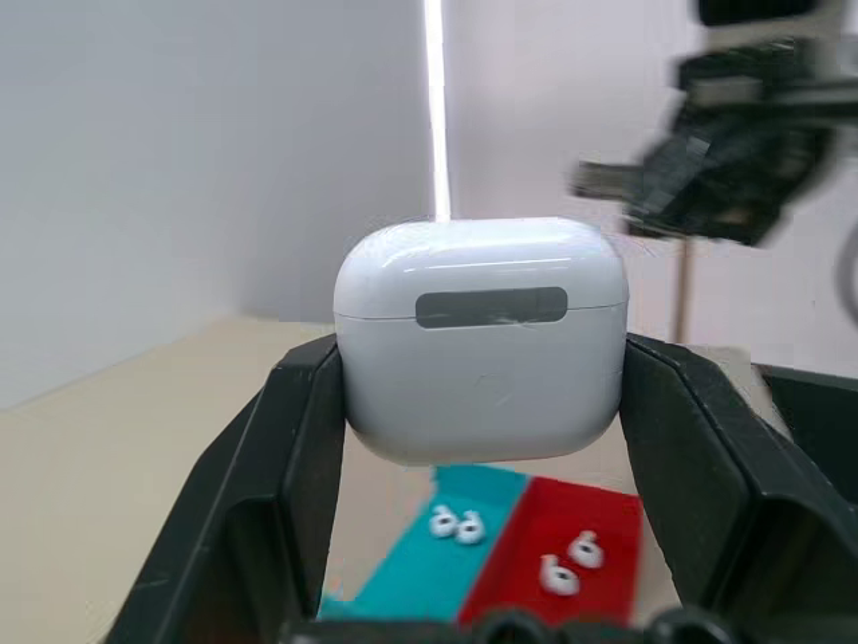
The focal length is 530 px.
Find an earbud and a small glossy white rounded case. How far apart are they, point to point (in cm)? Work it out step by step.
Earbud: at (558, 580), depth ≈ 30.5 cm
Small glossy white rounded case: at (480, 328), depth ≈ 8.7 cm
Difference in the image plane ≈ 16.4 cm
Depth difference = 30.5 - 8.7 = 21.8 cm
Distance = √(difference in the image plane² + depth difference²) = √(16.4² + 21.8²) = 27.3 cm
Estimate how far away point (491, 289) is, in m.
0.085
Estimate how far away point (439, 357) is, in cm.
8.7
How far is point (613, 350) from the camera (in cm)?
8.9
